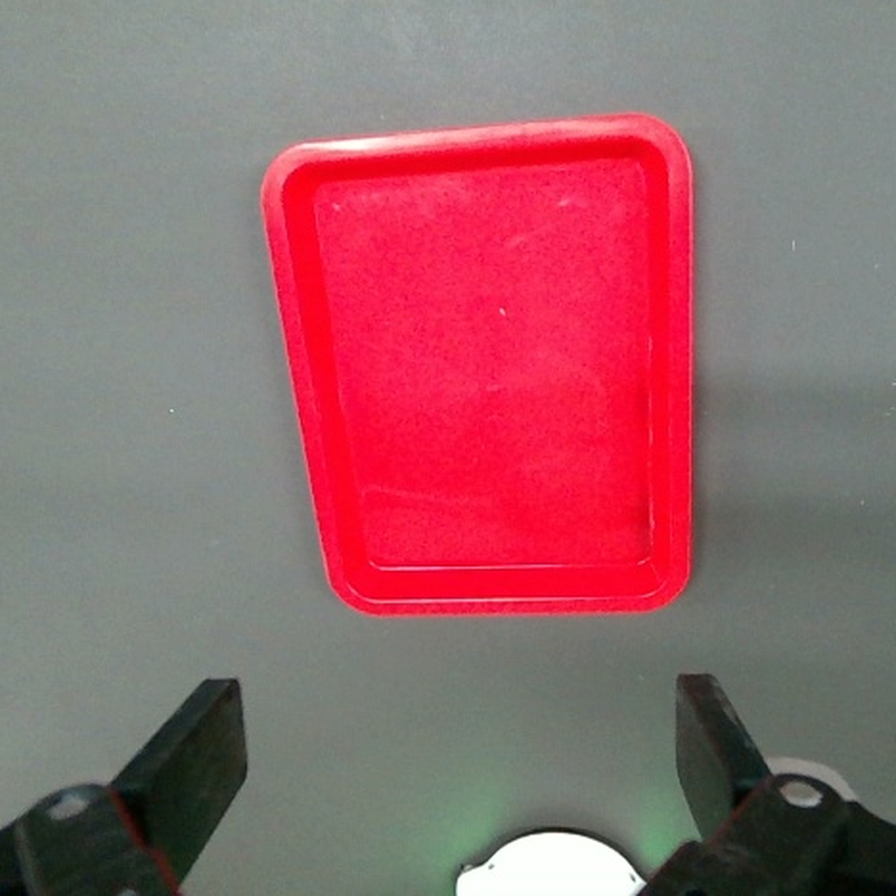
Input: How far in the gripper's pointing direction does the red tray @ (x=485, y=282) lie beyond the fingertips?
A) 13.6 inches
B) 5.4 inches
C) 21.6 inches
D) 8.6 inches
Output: A)
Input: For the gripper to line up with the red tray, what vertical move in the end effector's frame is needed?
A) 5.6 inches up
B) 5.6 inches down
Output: A)
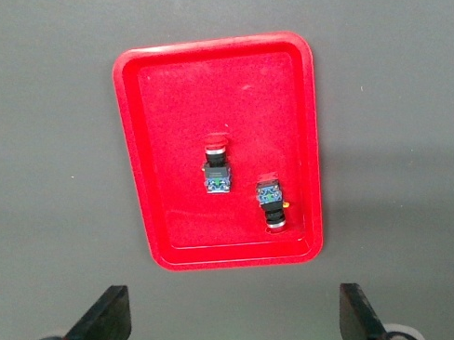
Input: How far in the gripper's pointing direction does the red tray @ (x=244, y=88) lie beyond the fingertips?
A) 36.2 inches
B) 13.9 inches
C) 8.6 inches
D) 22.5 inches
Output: B)
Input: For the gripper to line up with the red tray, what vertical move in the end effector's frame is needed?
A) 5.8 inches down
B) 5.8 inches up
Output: B)
